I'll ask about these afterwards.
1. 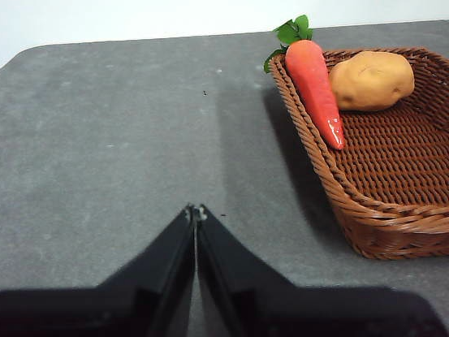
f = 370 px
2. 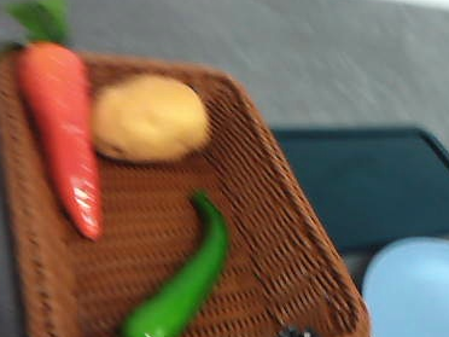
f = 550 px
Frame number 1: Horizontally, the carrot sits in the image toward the right.
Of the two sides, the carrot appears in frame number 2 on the left.
